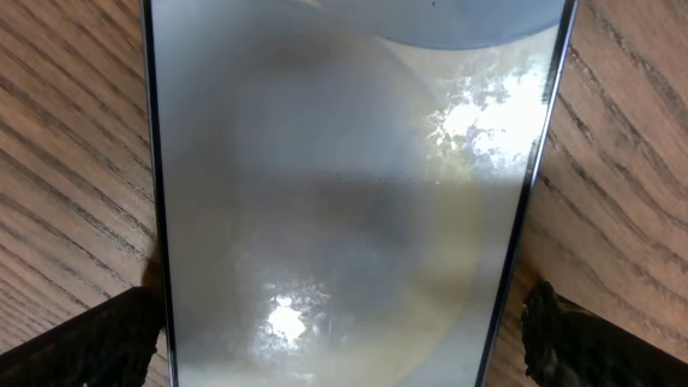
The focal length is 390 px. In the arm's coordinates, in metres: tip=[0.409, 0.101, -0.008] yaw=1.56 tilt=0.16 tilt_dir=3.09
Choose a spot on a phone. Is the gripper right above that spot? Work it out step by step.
Phone: at (352, 70)
Where the gripper would land: (342, 309)
Offset right in the image ≈ 0.001 m
Offset up in the image ≈ 0.057 m
Image right, in the arm's axes = (cos(yaw), sin(yaw)) = (cos(1.56), sin(1.56)) = (0.011, 1.000)
Image up, in the arm's axes = (-sin(yaw), cos(yaw)) = (-1.000, 0.011)
Move = offset right * image right + offset up * image up = 0.001 * (0.011, 1.000) + 0.057 * (-1.000, 0.011) = (-0.057, 0.002) m
Target = tip + move = (0.409, 0.101) + (-0.057, 0.002) = (0.352, 0.103) m
Length of the move = sqrt((-0.057)^2 + 0.002^2) = 0.057 m
Lined up (within 0.02 m)? 0.057 >= 0.02, so no
